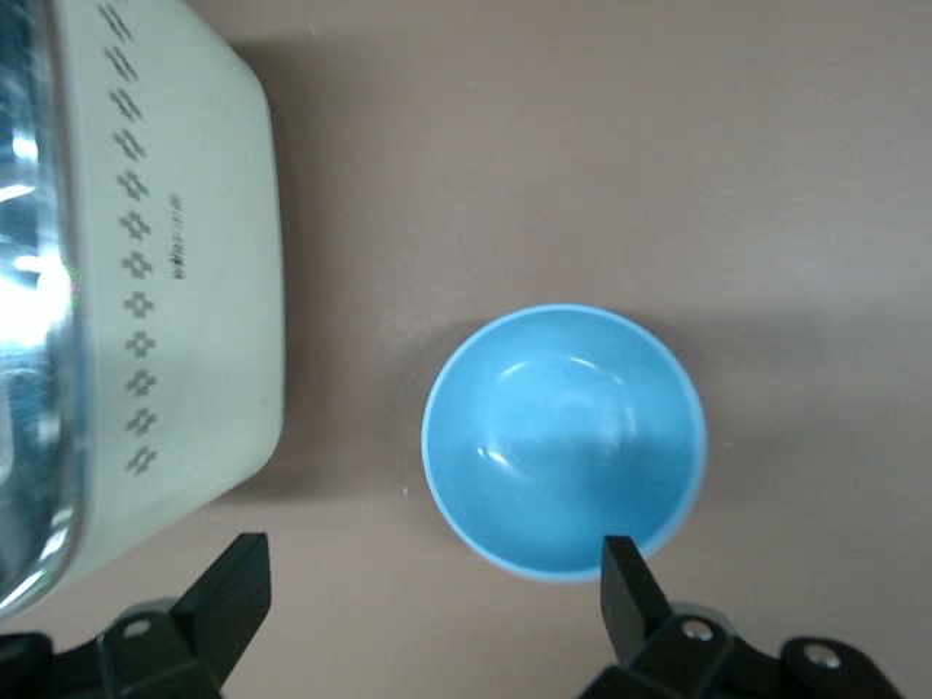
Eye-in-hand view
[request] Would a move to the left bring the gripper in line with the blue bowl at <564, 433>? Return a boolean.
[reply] False
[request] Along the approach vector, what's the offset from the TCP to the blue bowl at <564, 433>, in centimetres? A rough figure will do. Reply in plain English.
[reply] Looking down the gripper's axis, the fingertips are behind the blue bowl at <564, 433> by 14 cm.
